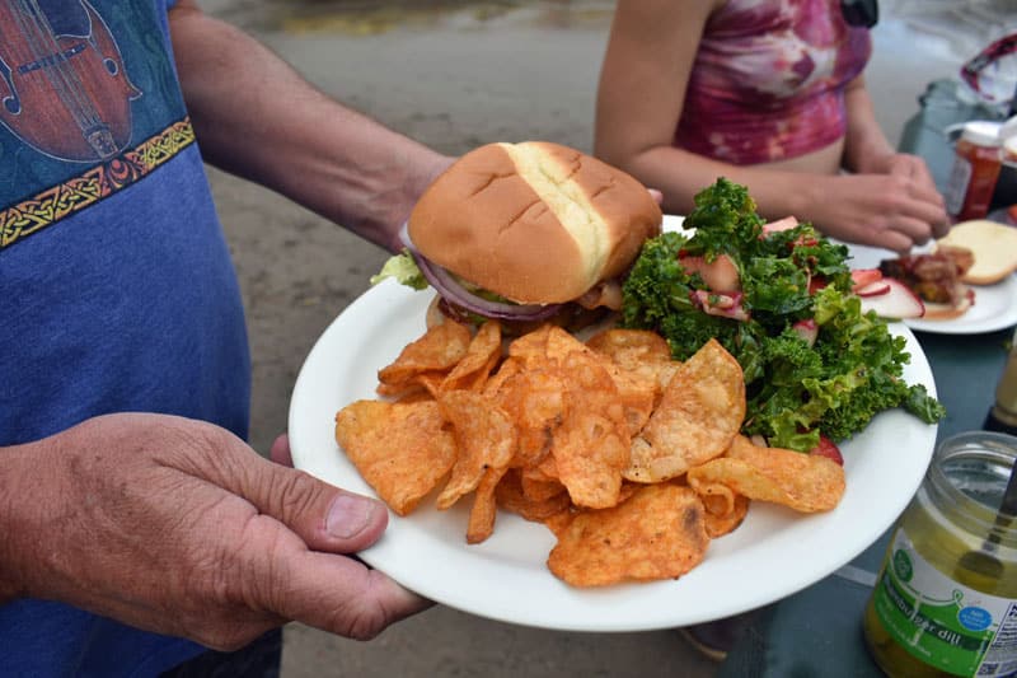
1. Of the pile of potato chips and the hamburger, which has the smaller depth?
Of the hamburger and the pile of potato chips, the one nearer the lens is the pile of potato chips.
2. Could you tell me how long the pile of potato chips is in the real world?
The object referred to as the pile of potato chips is roughly 19.4 centimetres long.
3. What size is the hamburger along its longest edge?
The maximum extent of the hamburger is roughly 13.1 centimetres.
4. What's the distance from my viewpoint to the potato chip near (591, 434)?
Along the camera's viewing axis, the potato chip near (591, 434) is 38.9 centimetres out.
